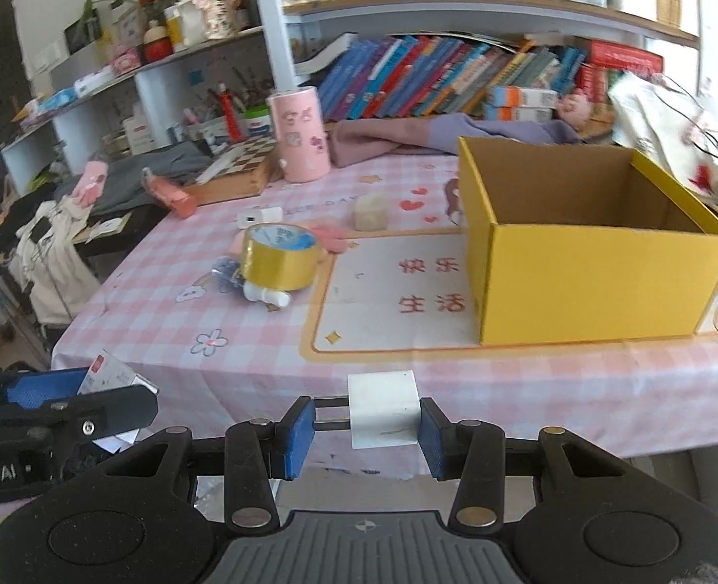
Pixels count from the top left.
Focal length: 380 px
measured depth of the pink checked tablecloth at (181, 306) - 0.408 m
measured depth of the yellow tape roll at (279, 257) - 0.354 m
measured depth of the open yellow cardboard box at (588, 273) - 0.246 m
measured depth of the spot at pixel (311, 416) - 0.121 m
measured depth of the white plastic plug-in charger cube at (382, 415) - 0.123 m
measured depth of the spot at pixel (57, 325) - 0.717 m
